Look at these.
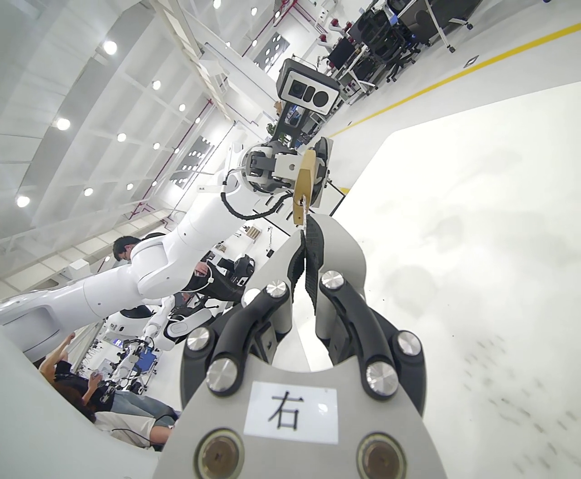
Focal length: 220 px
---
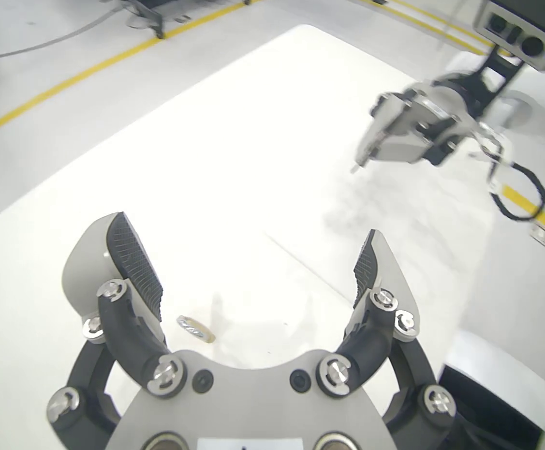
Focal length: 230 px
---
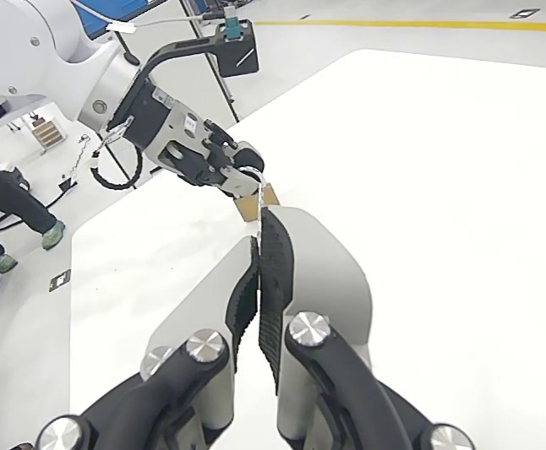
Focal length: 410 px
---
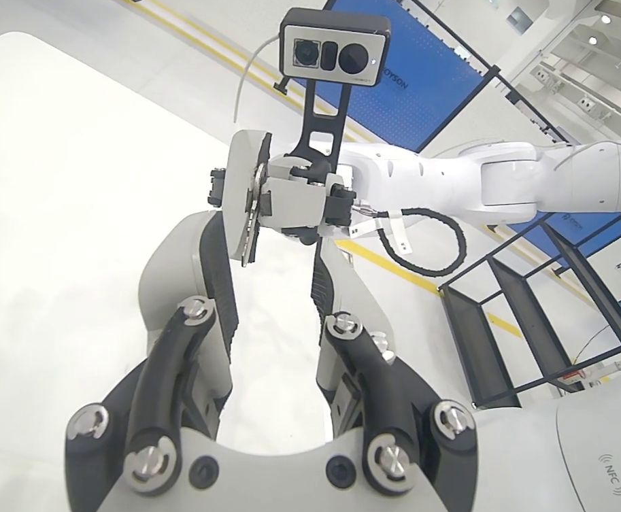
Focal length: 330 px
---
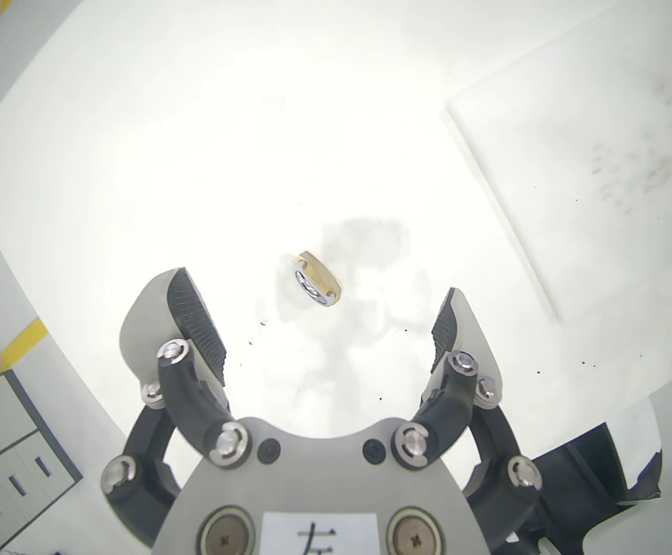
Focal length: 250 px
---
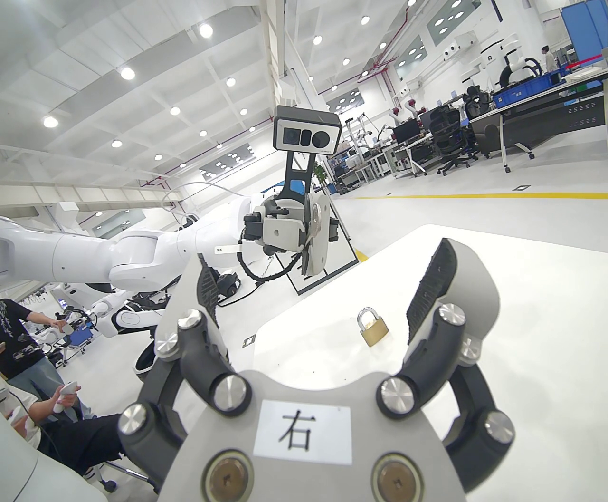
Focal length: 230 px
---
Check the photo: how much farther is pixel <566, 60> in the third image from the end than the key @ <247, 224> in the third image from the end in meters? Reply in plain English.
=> It's 4.51 m deeper.
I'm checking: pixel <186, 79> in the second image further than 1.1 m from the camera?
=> yes
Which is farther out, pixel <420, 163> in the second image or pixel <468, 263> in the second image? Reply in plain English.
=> Pixel <420, 163> in the second image, I'd say.
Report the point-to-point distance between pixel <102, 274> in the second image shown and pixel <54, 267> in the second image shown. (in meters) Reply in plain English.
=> Roughly 0.30 m.
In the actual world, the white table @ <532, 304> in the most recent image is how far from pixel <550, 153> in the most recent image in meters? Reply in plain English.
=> Best guess: 3.54 m.
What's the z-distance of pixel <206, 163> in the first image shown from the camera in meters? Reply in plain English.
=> I'd say 6.19 m.
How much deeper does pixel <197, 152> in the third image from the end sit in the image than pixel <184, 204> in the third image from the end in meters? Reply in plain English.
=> Around 0.10 m deeper.
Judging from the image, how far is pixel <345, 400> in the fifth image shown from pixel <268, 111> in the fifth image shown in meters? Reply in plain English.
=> Just about 0.26 m.
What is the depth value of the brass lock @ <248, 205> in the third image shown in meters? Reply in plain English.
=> Roughly 0.44 m from the viewpoint.
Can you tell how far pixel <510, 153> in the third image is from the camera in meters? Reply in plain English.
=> Roughly 0.37 m from the viewpoint.
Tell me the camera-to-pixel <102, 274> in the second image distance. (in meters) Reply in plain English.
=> The depth is 0.08 m.
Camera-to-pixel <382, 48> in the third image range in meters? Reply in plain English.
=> The depth is 2.94 m.
